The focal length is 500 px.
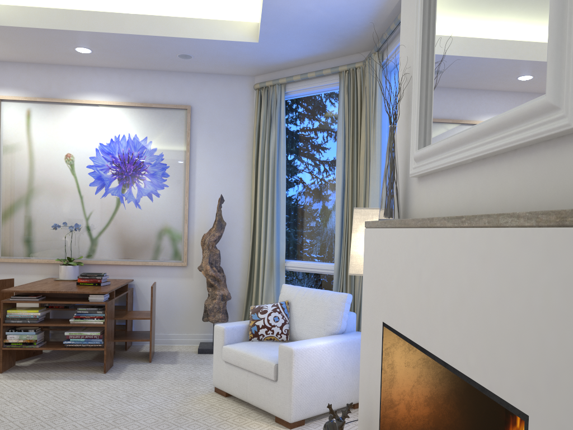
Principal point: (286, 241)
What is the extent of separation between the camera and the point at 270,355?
114 inches

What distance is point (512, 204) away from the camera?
3.63ft

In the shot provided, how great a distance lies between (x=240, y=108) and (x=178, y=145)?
0.67m

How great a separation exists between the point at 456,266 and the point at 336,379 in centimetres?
191

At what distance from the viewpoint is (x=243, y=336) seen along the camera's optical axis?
10.8ft

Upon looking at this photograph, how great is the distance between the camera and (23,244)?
14.5ft

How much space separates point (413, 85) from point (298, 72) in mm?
2774

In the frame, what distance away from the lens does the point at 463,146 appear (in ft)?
4.28

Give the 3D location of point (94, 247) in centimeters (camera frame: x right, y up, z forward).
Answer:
(-173, -5, 447)

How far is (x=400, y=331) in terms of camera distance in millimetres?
1527

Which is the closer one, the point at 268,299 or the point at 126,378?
the point at 126,378

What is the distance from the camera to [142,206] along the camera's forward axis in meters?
4.50

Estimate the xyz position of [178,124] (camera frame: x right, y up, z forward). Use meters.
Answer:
(-0.99, 1.07, 4.51)

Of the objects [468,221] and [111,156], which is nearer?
[468,221]

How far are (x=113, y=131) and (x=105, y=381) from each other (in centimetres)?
223

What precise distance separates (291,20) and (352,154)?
110cm

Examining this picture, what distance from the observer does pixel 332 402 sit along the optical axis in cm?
290

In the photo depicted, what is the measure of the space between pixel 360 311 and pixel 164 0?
9.02 ft

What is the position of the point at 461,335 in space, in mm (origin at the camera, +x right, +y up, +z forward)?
(395, -211, 1114)

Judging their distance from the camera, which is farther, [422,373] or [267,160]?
[267,160]

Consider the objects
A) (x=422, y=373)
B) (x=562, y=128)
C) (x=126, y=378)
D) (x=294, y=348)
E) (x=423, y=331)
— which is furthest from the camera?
(x=126, y=378)

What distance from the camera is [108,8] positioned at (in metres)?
3.75

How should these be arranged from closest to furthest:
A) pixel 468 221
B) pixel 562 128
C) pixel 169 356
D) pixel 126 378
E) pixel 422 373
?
pixel 562 128 → pixel 468 221 → pixel 422 373 → pixel 126 378 → pixel 169 356
